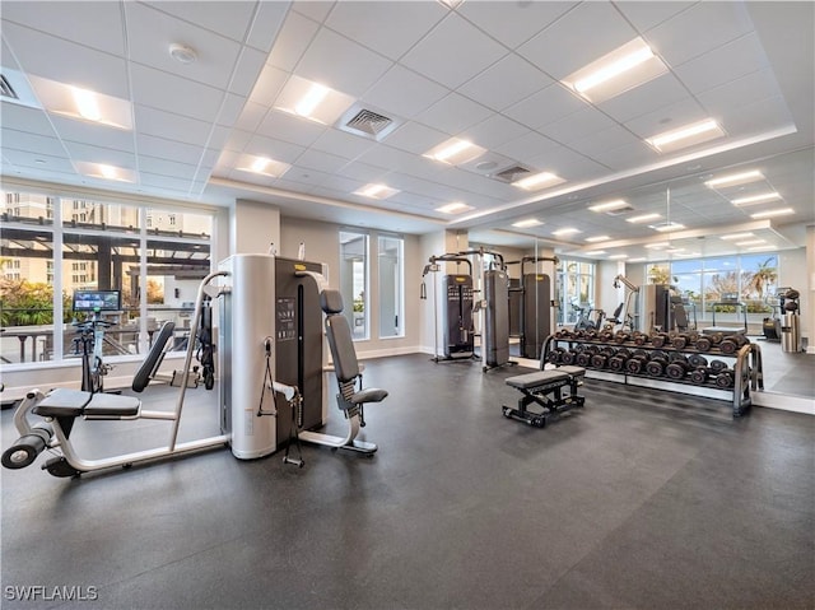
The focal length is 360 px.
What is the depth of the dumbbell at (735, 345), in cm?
445.3
